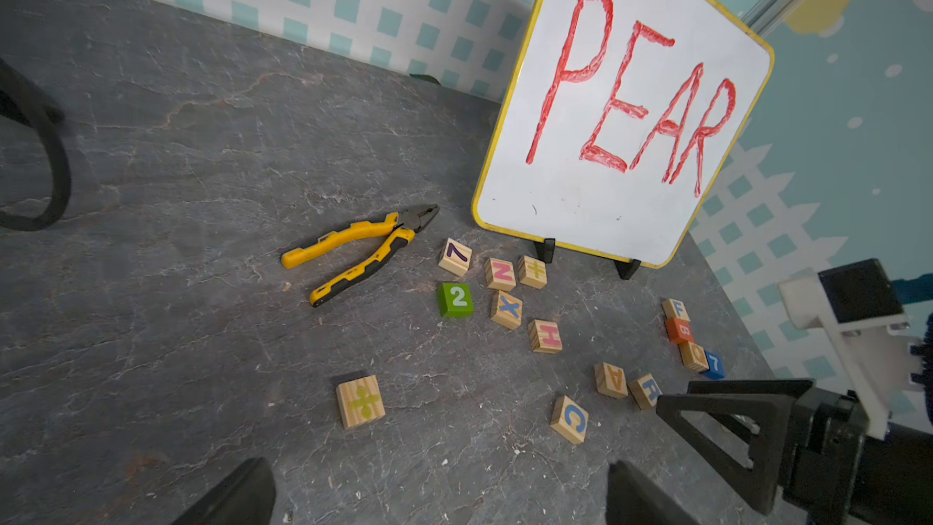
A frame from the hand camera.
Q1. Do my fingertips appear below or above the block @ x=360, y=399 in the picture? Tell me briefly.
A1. The fingertips appear below the block @ x=360, y=399 in the picture.

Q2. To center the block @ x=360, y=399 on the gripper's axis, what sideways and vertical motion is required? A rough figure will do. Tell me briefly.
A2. Shift 0.06 m left and 0.10 m down.

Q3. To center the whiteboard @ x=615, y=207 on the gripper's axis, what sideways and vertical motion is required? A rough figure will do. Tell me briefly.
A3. Move the gripper 0.23 m right and 0.03 m down.

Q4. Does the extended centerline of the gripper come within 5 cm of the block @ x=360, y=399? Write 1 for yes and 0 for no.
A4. 0

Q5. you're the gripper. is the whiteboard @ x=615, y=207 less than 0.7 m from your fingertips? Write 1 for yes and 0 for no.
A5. 1

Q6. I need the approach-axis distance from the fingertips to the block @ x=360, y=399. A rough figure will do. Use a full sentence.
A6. In the pointing direction, the distance still to close between the jaws and the block @ x=360, y=399 is 0.14 m.

